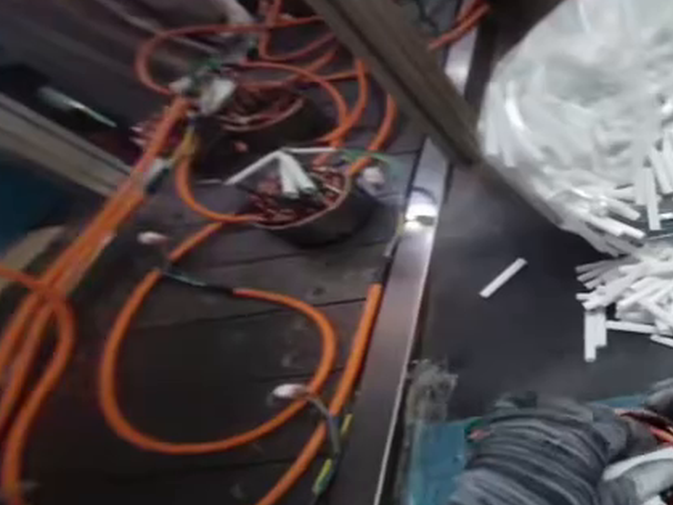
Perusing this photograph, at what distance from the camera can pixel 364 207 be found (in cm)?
72.2

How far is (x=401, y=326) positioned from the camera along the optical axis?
1.819ft

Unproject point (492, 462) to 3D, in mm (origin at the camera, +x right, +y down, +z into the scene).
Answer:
(59, 134, 243)

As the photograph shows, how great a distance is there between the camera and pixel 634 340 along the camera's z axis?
378 mm

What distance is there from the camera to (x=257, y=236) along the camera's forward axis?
80.8 cm

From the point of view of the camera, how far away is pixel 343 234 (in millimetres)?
711

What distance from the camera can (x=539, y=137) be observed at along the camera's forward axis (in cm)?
35.4

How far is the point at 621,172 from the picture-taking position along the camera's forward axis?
36.0 centimetres

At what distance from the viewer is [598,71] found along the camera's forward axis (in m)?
0.349

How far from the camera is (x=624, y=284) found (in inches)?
14.66
